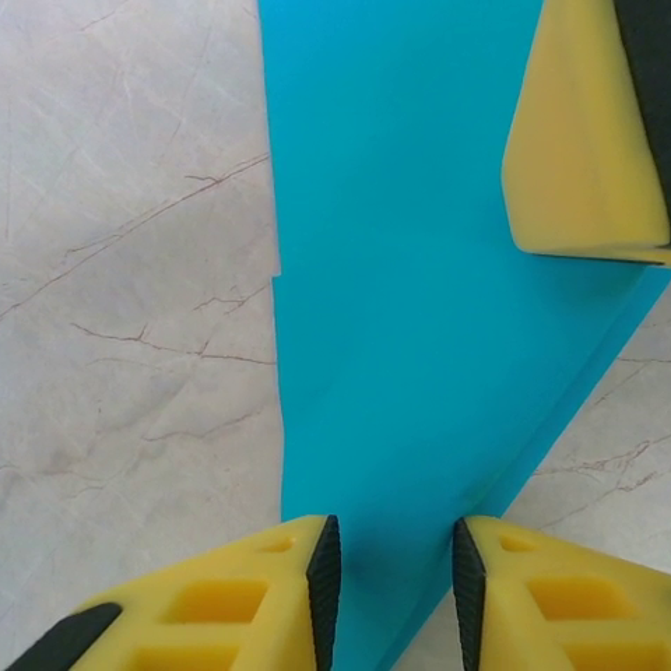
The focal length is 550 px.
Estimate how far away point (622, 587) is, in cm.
6.6
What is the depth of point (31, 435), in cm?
11.9
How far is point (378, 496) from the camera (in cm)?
11.2
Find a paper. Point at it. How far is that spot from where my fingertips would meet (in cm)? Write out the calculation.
Where the fingertips would meet: pixel (395, 545), depth ≈ 9.3 cm
Paper: pixel (411, 322), depth ≈ 11.6 cm
Forward = object depth - fingertip depth = 11.6 - 9.3 = 2.3 cm
Right of the fingertips ≈ 0.4 cm
Down from the fingertips ≈ -3.8 cm
Straight-line distance = √(forward² + right² + down²) = √(2.3² + 0.4² + (-3.8)²) = 4.5 cm
